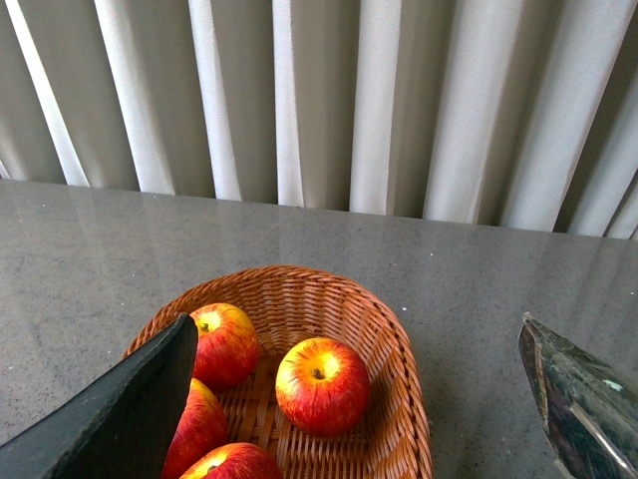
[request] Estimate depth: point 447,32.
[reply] 0.547m
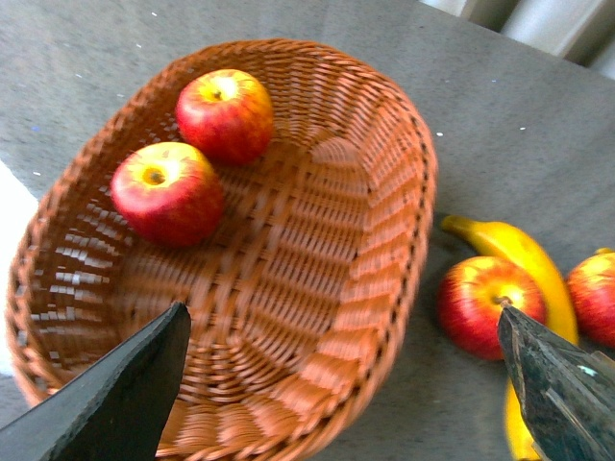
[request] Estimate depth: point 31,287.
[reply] 0.212m
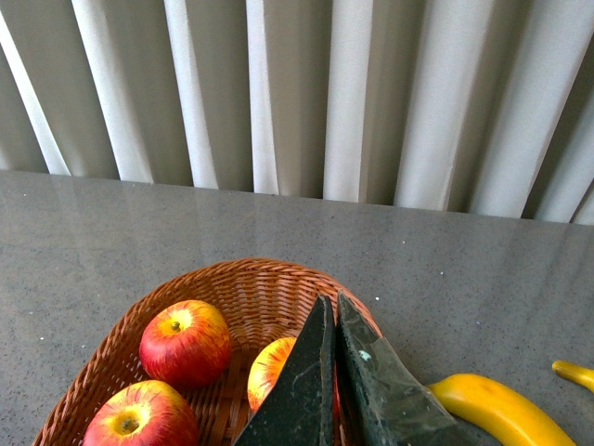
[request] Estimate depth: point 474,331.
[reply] 0.413m
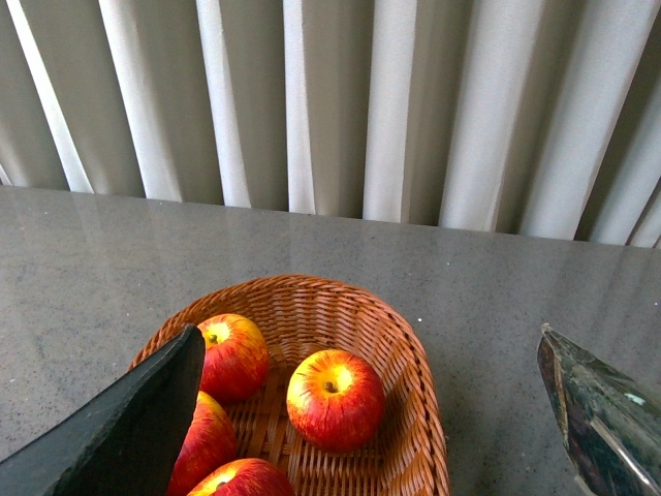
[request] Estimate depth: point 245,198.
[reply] 0.718m
